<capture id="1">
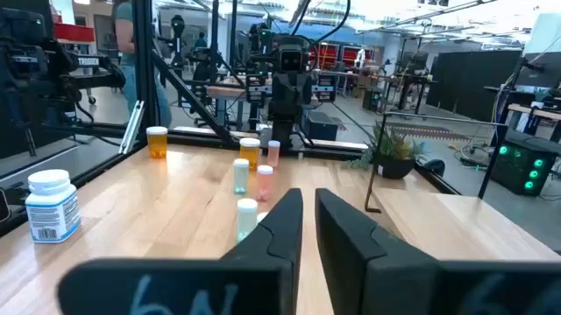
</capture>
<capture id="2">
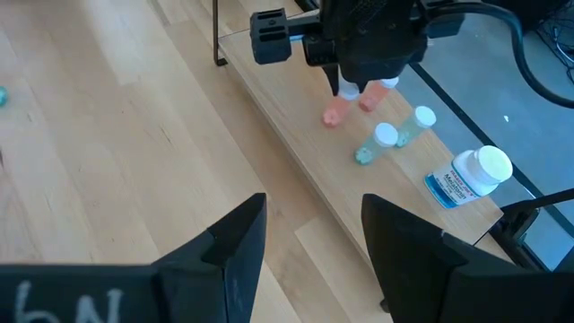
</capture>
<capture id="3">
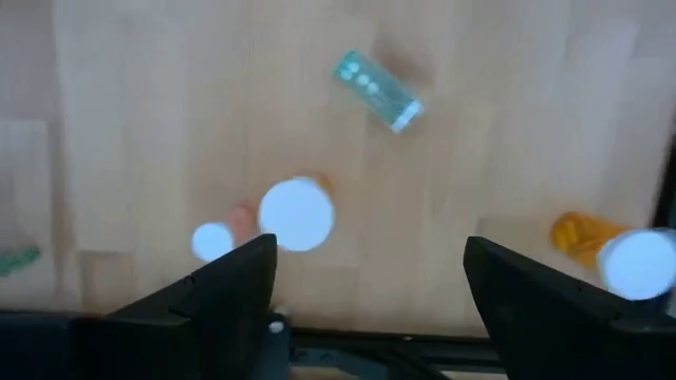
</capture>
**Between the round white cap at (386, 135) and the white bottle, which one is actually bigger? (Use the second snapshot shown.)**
The white bottle.

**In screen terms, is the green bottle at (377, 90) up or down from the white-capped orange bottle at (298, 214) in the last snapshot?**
Up.

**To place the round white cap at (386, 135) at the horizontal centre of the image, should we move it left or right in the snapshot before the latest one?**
Left.

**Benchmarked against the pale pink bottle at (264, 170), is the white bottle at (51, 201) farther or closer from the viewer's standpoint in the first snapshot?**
Closer.

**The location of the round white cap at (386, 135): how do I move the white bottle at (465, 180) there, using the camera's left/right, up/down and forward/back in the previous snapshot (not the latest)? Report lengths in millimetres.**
87 mm to the left, 49 mm up and 3 mm back.

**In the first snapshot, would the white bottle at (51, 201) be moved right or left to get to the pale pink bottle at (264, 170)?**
Right.

